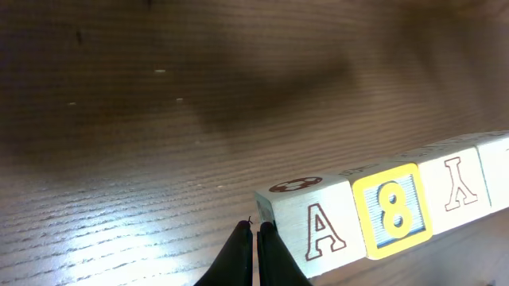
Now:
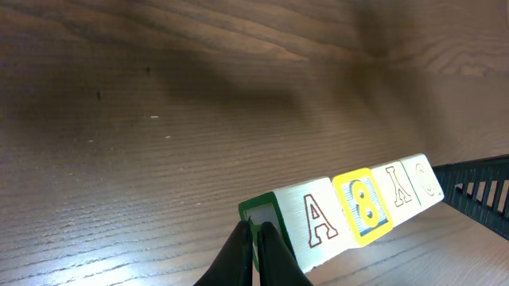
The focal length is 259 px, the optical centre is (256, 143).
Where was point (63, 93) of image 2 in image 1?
[25, 32]
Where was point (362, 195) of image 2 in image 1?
moved
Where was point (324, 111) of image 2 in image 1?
[374, 69]
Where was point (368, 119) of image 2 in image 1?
[424, 81]
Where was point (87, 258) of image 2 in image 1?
[80, 257]
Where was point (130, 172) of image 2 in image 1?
[131, 147]
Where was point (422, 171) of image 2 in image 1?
moved
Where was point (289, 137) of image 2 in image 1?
[332, 102]
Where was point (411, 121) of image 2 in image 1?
[472, 85]
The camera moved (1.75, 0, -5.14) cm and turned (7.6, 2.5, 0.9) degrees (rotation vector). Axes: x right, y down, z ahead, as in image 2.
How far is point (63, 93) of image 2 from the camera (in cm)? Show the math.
Same point in image 1: (25, 32)
Lens distortion: small
Corrected for the turn = (25, 32) rotated by (-7.6, -2.5, -0.9) degrees = (14, 71)
Shift in x = 14 - 63 = -49 px
Pixels from centre = 14 - 256 = -242 px
Depth = (focal length × move right - pixels from centre × move ahead) / shift = (259 × 1.75 - (-242) × (-5.14)) / (-49) = (453.25 - 1243.88) / (-49) = -790.63 / (-49) = 16.1 cm
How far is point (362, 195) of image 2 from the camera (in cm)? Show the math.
Same point in image 1: it moved, so can't triangulate
Estimated depth ≈ 11.0 cm
